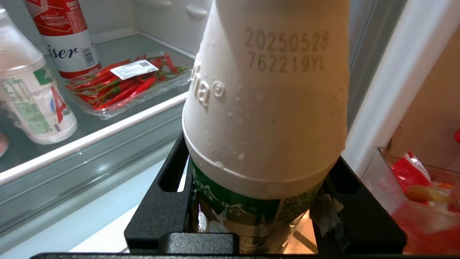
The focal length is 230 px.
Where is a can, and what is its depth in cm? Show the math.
Location: (65, 36)
Endpoints: (44, 41), (86, 24)
Size in pixels = √((86 - 44)² + (41 - 24)²) = 45 px
Actual size ≈ 6.6 cm
Depth = focal length × actual size / size in pixels = 230 × 6.6 / 45 = 33.7 cm
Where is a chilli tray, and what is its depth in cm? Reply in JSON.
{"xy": [125, 82], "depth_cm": 33.6}
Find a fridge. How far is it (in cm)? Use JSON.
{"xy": [151, 22], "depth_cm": 53.7}
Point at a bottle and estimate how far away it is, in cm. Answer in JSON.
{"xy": [266, 108], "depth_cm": 5.9}
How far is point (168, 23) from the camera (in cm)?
49.8
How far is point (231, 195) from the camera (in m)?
0.076
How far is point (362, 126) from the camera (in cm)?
27.6
